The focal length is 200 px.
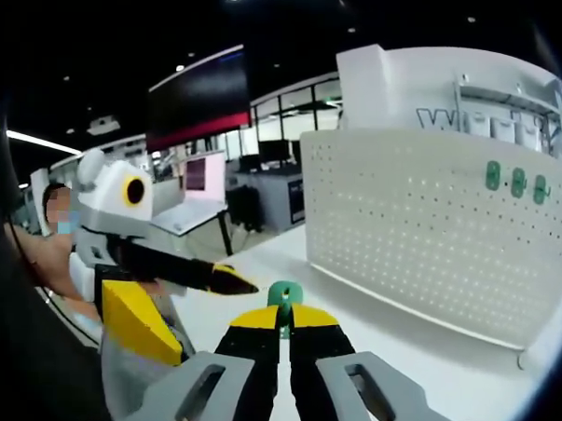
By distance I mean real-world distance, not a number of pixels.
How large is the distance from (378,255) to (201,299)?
44.4 cm

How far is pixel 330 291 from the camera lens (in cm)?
44.8

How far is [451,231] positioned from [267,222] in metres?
2.69

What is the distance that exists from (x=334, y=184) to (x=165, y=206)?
13.463 feet

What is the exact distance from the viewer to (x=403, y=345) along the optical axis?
10.11 inches

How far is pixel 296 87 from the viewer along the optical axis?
3.83 metres

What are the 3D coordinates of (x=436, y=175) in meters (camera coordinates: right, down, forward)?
(0.252, -0.058, 0.244)

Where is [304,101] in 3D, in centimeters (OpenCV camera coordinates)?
(50.9, -244.0, 390.2)

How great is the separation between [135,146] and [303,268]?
6.00m

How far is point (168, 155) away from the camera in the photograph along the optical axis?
13.315 feet

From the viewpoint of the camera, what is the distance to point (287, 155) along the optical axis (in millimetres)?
3264

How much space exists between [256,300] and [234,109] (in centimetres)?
61.4

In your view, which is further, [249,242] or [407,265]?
[249,242]

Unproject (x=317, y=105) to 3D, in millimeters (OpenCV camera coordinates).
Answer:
(757, -2217, 3710)

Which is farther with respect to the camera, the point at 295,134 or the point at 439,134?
the point at 295,134

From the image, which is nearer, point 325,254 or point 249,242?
point 325,254

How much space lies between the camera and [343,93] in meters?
2.43

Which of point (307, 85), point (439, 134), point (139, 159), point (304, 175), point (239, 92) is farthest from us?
point (139, 159)

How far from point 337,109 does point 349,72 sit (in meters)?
1.20

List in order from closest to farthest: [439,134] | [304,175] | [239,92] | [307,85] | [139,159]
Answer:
[439,134] < [304,175] < [239,92] < [307,85] < [139,159]

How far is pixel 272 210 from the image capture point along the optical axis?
2740mm

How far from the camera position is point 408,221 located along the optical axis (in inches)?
12.05

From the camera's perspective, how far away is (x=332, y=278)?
49.9 centimetres
